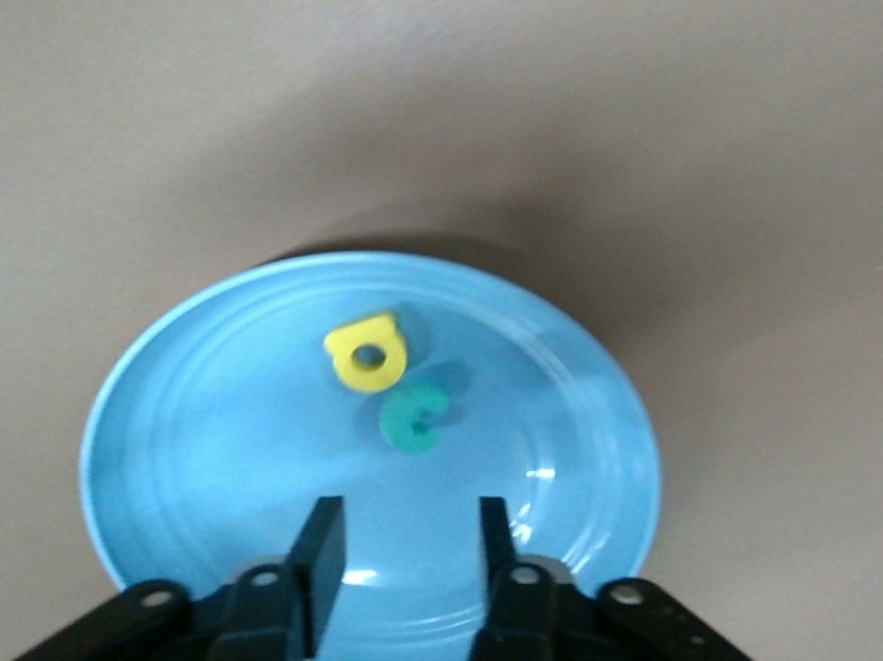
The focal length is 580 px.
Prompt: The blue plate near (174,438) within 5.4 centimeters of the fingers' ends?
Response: no

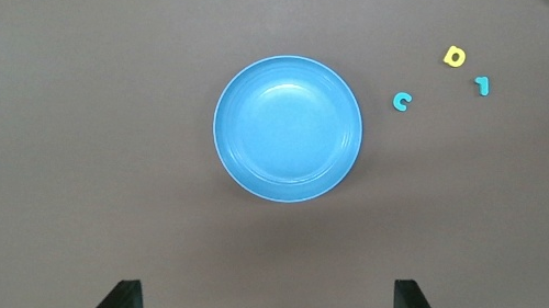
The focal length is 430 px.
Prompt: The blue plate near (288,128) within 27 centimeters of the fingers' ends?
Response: no

